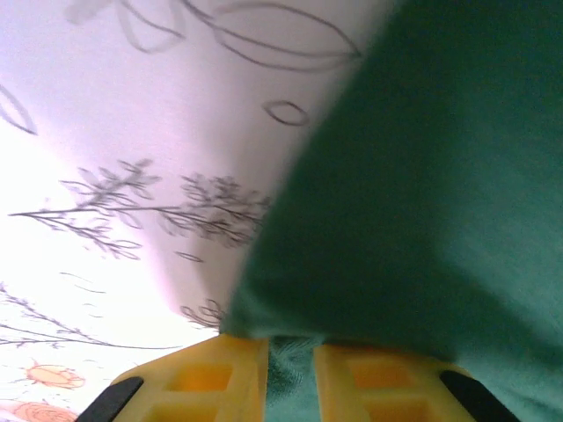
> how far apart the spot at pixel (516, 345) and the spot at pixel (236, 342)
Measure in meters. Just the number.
0.064
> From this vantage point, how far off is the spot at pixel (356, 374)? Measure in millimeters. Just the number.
71
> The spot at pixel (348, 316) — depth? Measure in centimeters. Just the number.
7.8
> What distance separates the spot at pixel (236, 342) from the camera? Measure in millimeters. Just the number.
78
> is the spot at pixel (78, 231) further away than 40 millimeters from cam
yep
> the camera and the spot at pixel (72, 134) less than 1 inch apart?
nope
